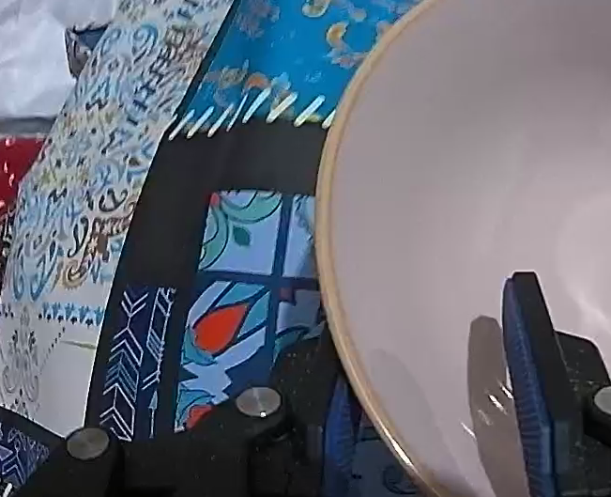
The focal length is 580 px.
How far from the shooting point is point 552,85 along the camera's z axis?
14.1 cm

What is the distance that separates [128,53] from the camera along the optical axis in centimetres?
29.0

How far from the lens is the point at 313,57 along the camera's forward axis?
0.214 metres

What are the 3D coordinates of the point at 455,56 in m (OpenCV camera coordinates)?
(0.034, -0.045, 0.126)

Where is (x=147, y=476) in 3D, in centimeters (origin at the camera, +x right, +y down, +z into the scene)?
(-2.4, 3.3, 7.6)

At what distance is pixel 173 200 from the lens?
8.29 inches

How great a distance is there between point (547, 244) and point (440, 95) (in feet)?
0.171

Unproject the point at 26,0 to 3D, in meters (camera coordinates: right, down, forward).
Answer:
(-0.244, -0.188, 0.411)

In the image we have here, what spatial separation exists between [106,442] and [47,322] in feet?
0.543

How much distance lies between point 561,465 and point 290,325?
0.115m

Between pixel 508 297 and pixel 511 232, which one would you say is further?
pixel 511 232

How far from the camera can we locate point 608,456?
68mm

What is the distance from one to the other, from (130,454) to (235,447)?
0.017 meters

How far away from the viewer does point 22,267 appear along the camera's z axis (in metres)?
0.254

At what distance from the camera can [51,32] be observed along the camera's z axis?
16.23 inches

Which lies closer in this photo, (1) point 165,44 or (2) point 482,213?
(2) point 482,213

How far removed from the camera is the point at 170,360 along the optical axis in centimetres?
18.3

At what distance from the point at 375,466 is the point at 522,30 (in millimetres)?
129

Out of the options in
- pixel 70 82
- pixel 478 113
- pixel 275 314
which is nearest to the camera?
pixel 478 113

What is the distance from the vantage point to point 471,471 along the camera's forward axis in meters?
0.101

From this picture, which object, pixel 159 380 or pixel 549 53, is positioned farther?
pixel 159 380

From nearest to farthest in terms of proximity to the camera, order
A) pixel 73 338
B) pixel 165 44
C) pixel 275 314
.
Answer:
1. pixel 275 314
2. pixel 73 338
3. pixel 165 44

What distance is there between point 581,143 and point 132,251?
158 mm
